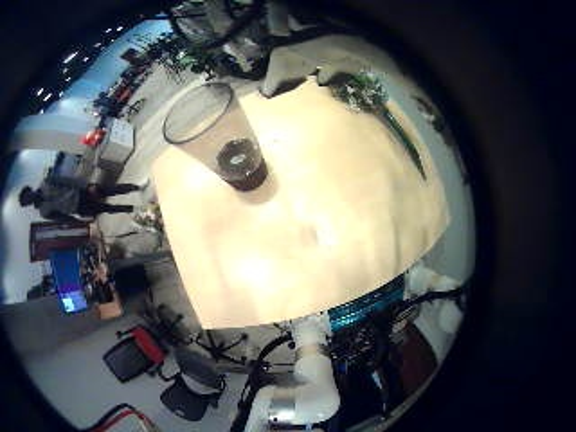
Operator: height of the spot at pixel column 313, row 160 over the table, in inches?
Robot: About 0.0 inches
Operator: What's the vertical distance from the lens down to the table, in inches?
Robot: About 14.5 inches
